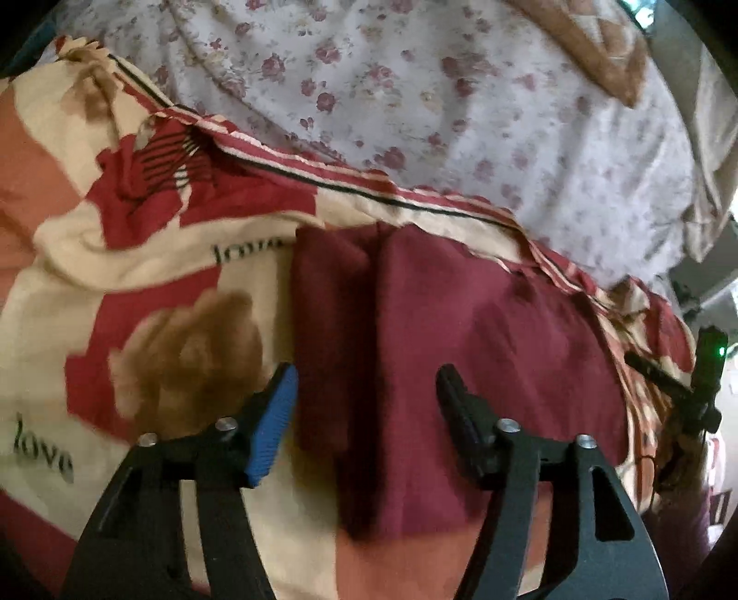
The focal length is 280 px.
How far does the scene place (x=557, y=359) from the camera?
20.6 cm

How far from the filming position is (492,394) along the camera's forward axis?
163 mm

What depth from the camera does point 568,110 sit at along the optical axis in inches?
9.94

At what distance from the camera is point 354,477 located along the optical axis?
0.124 m

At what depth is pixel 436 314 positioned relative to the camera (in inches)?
6.88

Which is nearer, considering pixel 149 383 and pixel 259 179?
pixel 149 383

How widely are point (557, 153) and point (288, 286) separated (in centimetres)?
38.9

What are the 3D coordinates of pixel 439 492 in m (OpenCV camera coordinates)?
(0.036, 0.094, 0.116)

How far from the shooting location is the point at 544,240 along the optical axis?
1.174ft

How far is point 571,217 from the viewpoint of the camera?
0.343m

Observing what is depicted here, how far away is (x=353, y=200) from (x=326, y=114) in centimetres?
9.6

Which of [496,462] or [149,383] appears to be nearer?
[496,462]

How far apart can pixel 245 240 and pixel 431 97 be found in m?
0.240

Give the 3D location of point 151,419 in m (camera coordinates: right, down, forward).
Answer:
(-0.122, 0.066, 0.118)

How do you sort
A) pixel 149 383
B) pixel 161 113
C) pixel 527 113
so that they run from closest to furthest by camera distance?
pixel 149 383
pixel 161 113
pixel 527 113

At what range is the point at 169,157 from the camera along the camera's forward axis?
17.9cm

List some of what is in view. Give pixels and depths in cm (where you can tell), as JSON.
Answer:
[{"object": "white floral sheet", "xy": [415, 101], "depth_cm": 24.3}, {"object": "brown patterned cushion", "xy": [595, 41]}, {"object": "blanket", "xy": [138, 286], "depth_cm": 15.1}, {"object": "dark red garment", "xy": [461, 333], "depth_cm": 18.3}]

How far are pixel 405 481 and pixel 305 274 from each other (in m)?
0.130
